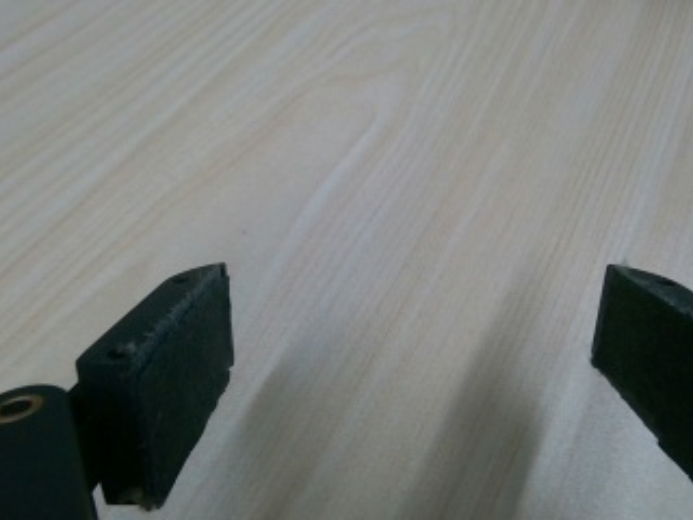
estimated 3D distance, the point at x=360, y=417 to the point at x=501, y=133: 10.4 cm
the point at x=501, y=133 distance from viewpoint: 15.6 cm
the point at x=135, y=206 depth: 14.6 cm
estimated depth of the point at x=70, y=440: 5.6 cm
